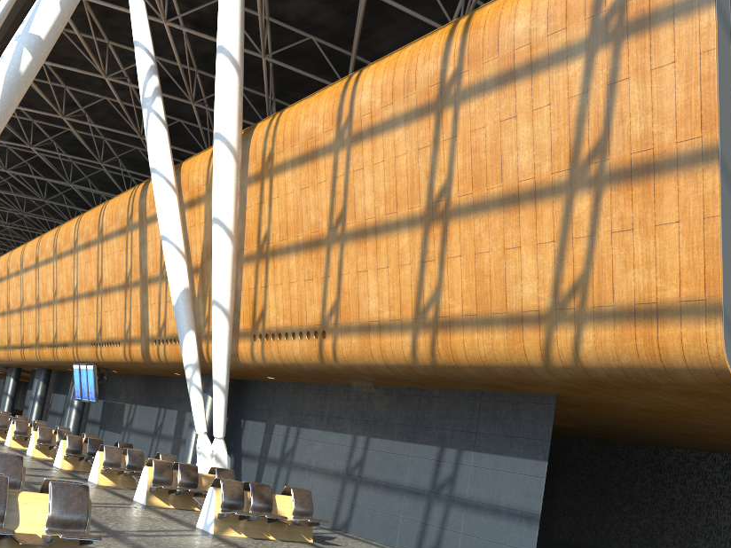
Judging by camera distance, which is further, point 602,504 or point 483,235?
point 602,504

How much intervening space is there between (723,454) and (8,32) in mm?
27034

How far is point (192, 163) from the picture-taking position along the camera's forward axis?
19267 millimetres

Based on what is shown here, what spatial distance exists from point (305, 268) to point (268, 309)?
166 centimetres

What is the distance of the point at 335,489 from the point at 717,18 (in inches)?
439

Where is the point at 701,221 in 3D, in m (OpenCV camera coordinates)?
(3.55, -0.54, 8.50)

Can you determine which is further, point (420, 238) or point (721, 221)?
point (420, 238)

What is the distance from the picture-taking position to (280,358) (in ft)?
51.6

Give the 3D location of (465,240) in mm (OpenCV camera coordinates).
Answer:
(1429, -464, 11393)

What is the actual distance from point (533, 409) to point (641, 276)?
3972 millimetres

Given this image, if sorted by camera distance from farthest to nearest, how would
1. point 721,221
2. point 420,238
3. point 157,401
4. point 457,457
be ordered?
point 157,401
point 457,457
point 420,238
point 721,221

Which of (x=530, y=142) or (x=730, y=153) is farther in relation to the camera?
(x=530, y=142)

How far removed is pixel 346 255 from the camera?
45.3ft

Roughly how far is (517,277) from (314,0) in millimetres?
22503

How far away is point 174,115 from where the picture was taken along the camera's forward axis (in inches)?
1706

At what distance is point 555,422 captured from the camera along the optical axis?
57.8 ft

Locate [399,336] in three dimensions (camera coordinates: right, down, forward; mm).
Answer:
(548, 1007, 12557)

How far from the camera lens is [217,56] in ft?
53.2

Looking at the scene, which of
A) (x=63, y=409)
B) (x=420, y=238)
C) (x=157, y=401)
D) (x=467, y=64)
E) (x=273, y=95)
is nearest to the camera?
(x=467, y=64)

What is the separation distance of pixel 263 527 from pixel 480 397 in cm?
429

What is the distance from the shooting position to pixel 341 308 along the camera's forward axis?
13.9 metres

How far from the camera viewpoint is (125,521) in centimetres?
1173

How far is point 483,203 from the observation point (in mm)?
11111
